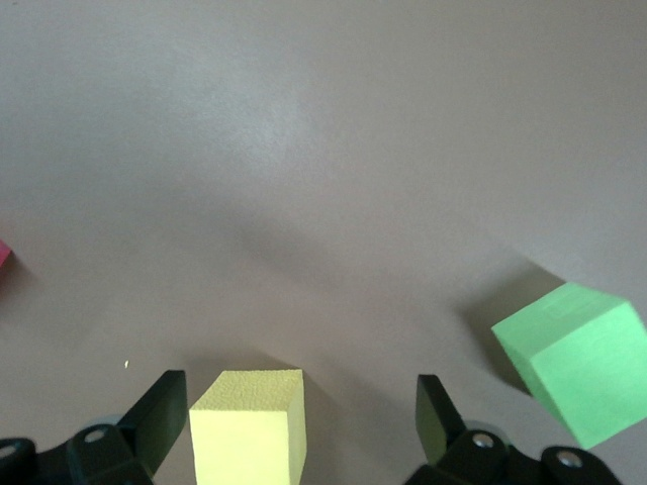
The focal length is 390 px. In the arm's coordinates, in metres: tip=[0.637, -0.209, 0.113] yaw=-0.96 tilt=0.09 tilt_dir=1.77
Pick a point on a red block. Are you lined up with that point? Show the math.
Red block: at (5, 253)
Spot straight below the gripper: (326, 324)
Gap right in the image ≈ -0.245 m
Gap up in the image ≈ 0.056 m
Image right, in the arm's axes = (cos(yaw), sin(yaw)) = (cos(-0.96), sin(-0.96)) = (0.574, -0.819)
Image up, in the arm's axes = (-sin(yaw), cos(yaw)) = (0.819, 0.574)
Move = gap right × image right + gap up × image up = -0.245 × (0.574, -0.819) + 0.056 × (0.819, 0.574) = (-0.095, 0.233) m
New position = tip + move = (0.637, -0.209) + (-0.095, 0.233) = (0.542, 0.024) m
Length of the move = √((-0.095)² + 0.233²) = 0.252 m
Lined up (within 0.02 m)? 0.252 ≥ 0.02, so no
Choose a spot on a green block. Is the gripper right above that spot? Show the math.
Green block: at (573, 359)
Spot straight below the gripper: (326, 324)
Gap right in the image ≈ 0.139 m
Gap up in the image ≈ -0.004 m
Image right, in the arm's axes = (cos(yaw), sin(yaw)) = (cos(-0.96), sin(-0.96)) = (0.574, -0.819)
Image up, in the arm's axes = (-sin(yaw), cos(yaw)) = (0.819, 0.574)
Move = gap right × image right + gap up × image up = 0.139 × (0.574, -0.819) + (-0.004) × (0.819, 0.574) = (0.077, -0.116) m
New position = tip + move = (0.637, -0.209) + (0.077, -0.116) = (0.714, -0.325) m
Length of the move = √(0.077² + (-0.116)²) = 0.139 m
Lined up (within 0.02 m)? 0.139 ≥ 0.02, so no
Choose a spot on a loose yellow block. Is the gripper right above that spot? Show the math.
Loose yellow block: at (247, 424)
Spot straight below the gripper: (326, 324)
Gap right in the image ≈ -0.043 m
Gap up in the image ≈ -0.046 m
Image right, in the arm's axes = (cos(yaw), sin(yaw)) = (cos(-0.96), sin(-0.96)) = (0.574, -0.819)
Image up, in the arm's axes = (-sin(yaw), cos(yaw)) = (0.819, 0.574)
Move = gap right × image right + gap up × image up = -0.043 × (0.574, -0.819) + (-0.046) × (0.819, 0.574) = (-0.062, 0.009) m
New position = tip + move = (0.637, -0.209) + (-0.062, 0.009) = (0.575, -0.200) m
Length of the move = √((-0.062)² + 0.009²) = 0.063 m
Lined up (within 0.02 m)? 0.063 ≥ 0.02, so no
